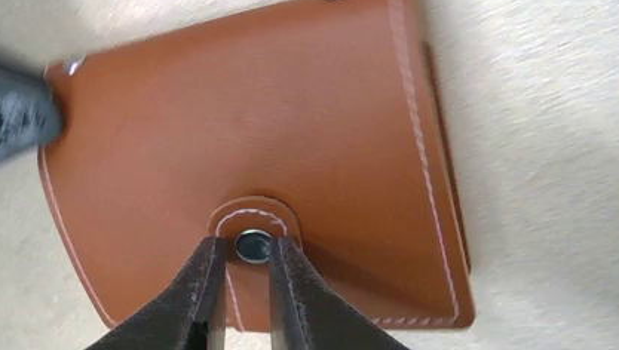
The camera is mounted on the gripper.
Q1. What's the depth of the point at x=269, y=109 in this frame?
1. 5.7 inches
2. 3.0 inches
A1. 1

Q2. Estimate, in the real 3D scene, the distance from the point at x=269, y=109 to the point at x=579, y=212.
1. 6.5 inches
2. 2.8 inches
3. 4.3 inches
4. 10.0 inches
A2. 2

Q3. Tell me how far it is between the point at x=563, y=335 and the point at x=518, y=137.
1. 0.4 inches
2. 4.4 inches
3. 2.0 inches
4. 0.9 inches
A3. 3

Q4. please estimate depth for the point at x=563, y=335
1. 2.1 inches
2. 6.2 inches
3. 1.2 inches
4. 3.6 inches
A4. 2

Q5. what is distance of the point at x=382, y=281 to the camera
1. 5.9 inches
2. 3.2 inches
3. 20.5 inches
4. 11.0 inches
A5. 1

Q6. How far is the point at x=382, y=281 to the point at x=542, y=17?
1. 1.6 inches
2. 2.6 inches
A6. 2

